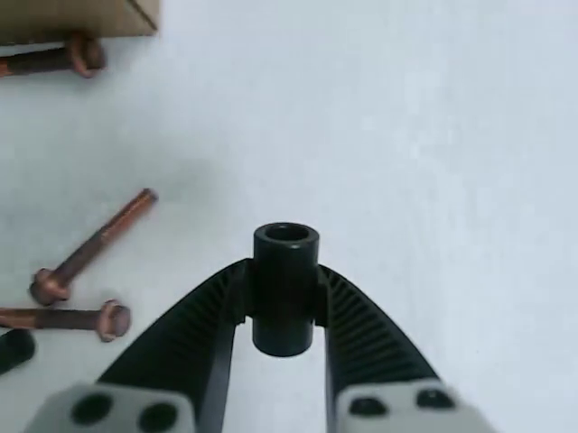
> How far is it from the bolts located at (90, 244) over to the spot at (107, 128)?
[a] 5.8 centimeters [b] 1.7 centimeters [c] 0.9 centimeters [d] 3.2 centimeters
a
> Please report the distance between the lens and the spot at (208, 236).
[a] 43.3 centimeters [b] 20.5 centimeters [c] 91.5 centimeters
b
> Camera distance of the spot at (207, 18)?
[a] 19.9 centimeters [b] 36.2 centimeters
a
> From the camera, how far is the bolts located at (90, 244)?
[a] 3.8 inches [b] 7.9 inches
b
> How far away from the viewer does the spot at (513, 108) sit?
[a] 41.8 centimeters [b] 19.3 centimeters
b
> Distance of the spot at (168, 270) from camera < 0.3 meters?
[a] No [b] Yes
b
